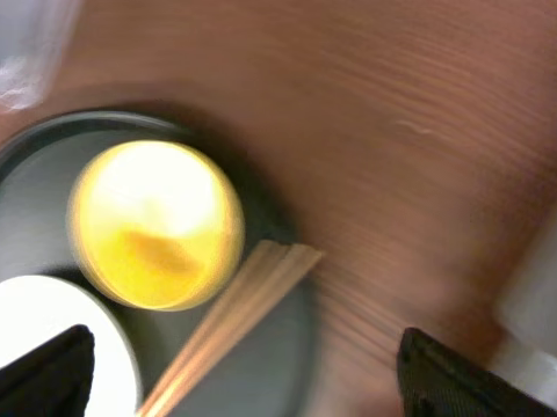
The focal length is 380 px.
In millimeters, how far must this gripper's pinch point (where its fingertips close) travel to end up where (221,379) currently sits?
251

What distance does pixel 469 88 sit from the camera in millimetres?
273

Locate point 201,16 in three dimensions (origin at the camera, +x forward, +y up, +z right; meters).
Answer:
(0.299, 0.156, -0.063)

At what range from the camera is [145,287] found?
287 millimetres

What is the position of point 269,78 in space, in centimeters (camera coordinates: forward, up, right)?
(29.4, 10.2, -0.7)

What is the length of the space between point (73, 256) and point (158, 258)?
0.094 m

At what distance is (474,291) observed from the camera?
28.2 centimetres

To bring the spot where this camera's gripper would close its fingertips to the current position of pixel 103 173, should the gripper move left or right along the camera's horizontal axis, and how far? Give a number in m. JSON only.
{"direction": "left", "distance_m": 0.124}

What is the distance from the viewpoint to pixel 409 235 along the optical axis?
286 mm

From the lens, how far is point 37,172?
1.086ft

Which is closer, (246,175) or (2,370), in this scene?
(2,370)

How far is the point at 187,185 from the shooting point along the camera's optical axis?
0.952 feet

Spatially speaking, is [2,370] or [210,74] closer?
[2,370]

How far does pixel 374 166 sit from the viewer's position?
0.941 feet

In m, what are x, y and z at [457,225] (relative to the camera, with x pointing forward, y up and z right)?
(0.281, -0.012, 0.127)

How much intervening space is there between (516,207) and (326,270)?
0.452ft

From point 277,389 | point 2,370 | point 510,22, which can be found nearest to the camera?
point 2,370

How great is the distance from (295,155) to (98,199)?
0.515ft

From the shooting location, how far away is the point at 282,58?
0.291 m

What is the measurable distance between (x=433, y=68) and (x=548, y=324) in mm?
190

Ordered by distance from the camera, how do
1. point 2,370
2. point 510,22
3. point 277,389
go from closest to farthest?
point 2,370 → point 510,22 → point 277,389

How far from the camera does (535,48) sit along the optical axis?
264mm

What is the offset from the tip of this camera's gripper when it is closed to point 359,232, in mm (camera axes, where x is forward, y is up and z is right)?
(198, 17, 69)

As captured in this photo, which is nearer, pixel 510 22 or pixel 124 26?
pixel 510 22

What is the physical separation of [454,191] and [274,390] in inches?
8.19

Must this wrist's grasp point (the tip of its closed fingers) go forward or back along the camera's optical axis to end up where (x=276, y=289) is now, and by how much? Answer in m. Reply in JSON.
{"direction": "forward", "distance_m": 0.206}

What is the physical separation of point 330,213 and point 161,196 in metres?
0.133
